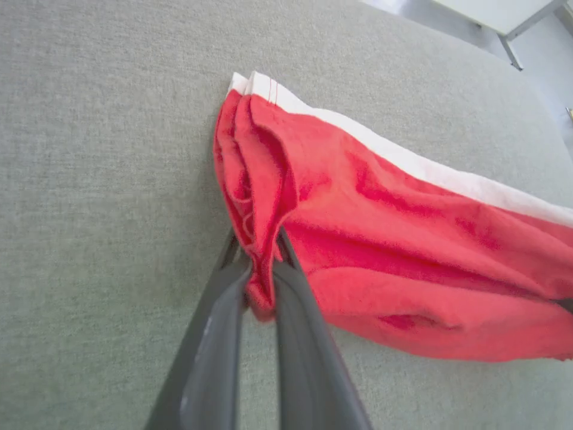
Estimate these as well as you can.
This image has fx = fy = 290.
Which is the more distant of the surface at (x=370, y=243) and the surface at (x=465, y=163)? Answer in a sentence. It would be the surface at (x=465, y=163).
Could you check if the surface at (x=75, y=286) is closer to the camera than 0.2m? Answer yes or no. Yes.
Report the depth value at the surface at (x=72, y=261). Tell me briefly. Roughly 0.12m from the viewpoint.
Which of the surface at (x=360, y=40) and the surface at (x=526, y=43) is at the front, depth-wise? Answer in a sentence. That would be the surface at (x=360, y=40).
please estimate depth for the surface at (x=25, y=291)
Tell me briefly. 0.11m, roughly.
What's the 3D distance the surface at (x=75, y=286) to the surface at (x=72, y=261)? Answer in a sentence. They're about 0.01m apart.
